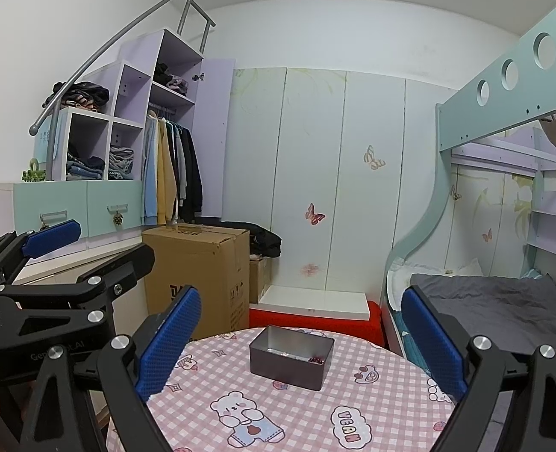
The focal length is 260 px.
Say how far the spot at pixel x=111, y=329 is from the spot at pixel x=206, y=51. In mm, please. Somewhere around 2132 mm.
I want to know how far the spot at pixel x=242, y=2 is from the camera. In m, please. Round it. 1.55 m.
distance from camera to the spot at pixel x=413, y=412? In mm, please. The depth is 322 mm.
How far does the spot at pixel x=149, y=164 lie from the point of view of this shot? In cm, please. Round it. I'd say 122 cm.
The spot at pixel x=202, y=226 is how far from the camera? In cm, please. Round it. About 135 cm.
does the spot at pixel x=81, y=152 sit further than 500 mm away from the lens Yep
